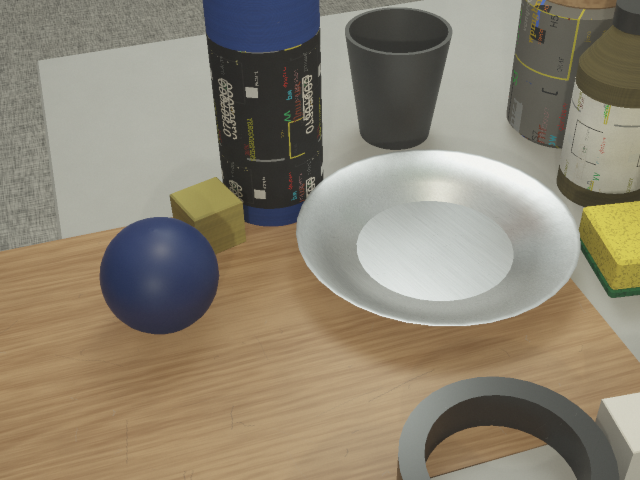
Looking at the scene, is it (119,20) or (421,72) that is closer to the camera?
(421,72)

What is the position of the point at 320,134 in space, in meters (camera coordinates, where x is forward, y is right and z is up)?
(0.557, 0.000, 0.069)

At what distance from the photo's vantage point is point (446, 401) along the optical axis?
1.390 ft

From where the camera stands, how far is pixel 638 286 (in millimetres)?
510

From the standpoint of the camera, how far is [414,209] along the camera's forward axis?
1.896ft

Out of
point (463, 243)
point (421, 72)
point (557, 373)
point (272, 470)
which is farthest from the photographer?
point (421, 72)

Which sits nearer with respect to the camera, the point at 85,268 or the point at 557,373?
the point at 557,373

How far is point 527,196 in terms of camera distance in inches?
22.31

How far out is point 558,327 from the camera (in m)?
0.495

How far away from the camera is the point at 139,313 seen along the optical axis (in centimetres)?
46.0

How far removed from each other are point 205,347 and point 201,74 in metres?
0.327

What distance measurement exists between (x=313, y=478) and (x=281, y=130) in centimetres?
21.4

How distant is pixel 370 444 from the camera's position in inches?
17.08

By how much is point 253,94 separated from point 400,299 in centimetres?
15.0

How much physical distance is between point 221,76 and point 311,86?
0.055m

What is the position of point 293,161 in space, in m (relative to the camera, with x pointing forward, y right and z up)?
(0.544, -0.017, 0.050)

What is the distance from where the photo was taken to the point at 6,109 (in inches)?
84.69
